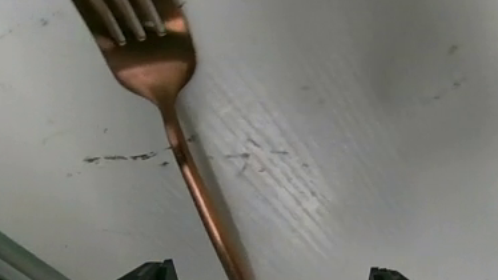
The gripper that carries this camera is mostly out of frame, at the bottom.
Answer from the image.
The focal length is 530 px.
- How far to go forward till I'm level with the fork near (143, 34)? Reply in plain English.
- The fork near (143, 34): 5.1 centimeters.
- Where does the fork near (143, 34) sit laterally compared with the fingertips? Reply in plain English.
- Probably 3.6 centimeters to the left.
